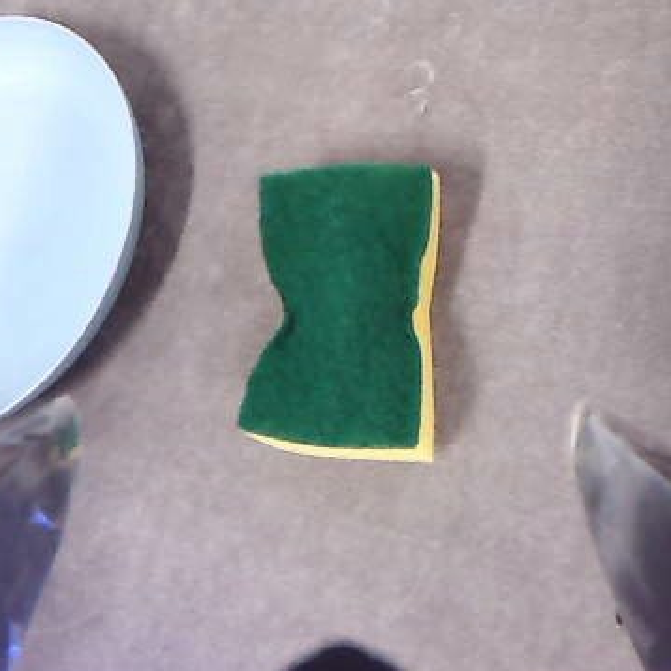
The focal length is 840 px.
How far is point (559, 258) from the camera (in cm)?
30.2
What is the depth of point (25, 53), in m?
0.416
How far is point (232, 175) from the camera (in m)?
0.364
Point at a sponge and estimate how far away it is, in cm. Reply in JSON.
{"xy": [341, 388], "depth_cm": 28.6}
